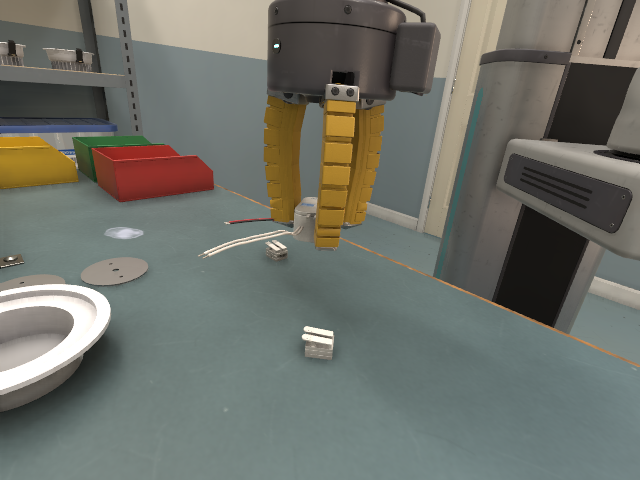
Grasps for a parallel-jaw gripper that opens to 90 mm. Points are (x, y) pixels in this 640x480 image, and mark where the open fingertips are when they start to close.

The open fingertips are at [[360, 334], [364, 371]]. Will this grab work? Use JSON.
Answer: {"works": false, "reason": "misses"}

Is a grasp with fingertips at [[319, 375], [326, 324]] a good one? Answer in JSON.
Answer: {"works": true}

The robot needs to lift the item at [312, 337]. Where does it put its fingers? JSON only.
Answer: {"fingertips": [[315, 321], [323, 380]]}

